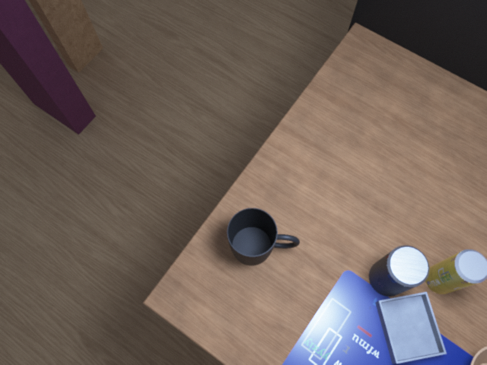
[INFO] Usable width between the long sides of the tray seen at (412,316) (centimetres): 8.0
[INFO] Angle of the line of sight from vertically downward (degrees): 21
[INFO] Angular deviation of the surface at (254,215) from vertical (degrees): 2
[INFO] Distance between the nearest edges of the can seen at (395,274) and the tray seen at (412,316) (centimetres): 0.4
